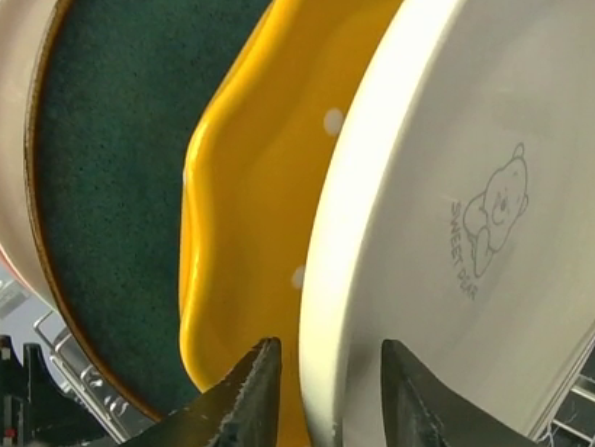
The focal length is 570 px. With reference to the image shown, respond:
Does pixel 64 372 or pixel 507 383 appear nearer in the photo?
pixel 507 383

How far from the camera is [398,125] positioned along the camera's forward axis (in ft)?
0.346

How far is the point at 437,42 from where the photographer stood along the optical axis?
10.7 cm

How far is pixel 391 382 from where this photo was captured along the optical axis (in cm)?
12.5

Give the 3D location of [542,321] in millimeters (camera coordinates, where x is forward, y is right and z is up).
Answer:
(215, 96, -38)

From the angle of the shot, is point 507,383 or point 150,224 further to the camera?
point 507,383

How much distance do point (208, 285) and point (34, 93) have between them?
0.069 meters

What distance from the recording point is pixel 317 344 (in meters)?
0.118

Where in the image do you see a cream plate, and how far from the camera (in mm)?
[520, 183], 184 mm

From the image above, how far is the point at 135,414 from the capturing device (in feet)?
0.842

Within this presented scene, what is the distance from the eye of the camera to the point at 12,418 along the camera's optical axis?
517 mm

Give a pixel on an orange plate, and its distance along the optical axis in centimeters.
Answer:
[251, 169], 14.1 centimeters

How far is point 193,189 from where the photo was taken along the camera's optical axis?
5.28 inches

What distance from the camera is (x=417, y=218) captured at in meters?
0.148

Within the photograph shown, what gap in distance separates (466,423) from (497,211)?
0.107m

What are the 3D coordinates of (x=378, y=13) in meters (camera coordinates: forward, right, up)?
(0.157, 0.022, 0.056)

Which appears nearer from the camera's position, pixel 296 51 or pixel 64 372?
pixel 296 51

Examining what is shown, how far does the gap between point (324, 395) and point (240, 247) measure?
4.3cm

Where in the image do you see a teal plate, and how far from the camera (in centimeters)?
(142, 111), 17.3 centimeters

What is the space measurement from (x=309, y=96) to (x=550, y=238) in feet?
0.386
